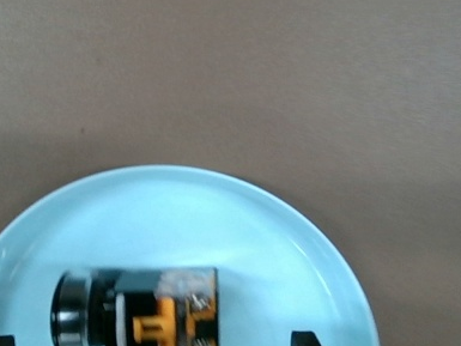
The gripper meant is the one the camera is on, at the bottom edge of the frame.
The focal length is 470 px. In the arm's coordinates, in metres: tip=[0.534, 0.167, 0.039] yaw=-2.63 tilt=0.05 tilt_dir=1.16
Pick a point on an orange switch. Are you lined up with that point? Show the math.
Orange switch: pixel (138, 315)
Going straight down, the gripper lands at: (160, 322)
Offset right in the image ≈ -0.009 m
Offset up in the image ≈ 0.003 m
Image right, in the arm's axes = (cos(yaw), sin(yaw)) = (cos(-2.63), sin(-2.63)) = (-0.872, -0.490)
Image up, in the arm's axes = (-sin(yaw), cos(yaw)) = (0.490, -0.872)
Move = offset right × image right + offset up × image up = -0.009 × (-0.872, -0.490) + 0.003 × (0.490, -0.872) = (0.009, 0.002) m
Goal = tip + move = (0.534, 0.167) + (0.009, 0.002) = (0.543, 0.169) m
Length of the move = √(0.009² + 0.002²) = 0.009 m
Lined up (within 0.02 m)? 0.009 < 0.02, so yes
